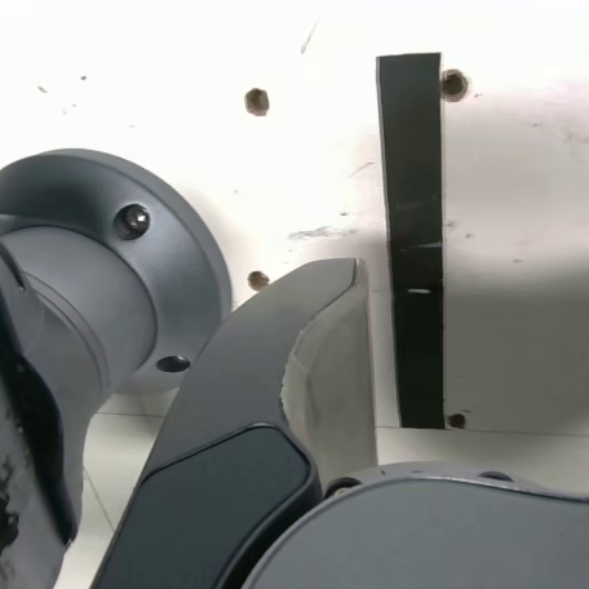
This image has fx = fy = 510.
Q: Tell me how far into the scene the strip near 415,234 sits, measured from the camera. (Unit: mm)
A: 182 mm
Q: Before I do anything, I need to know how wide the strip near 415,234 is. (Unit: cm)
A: 1.9 cm
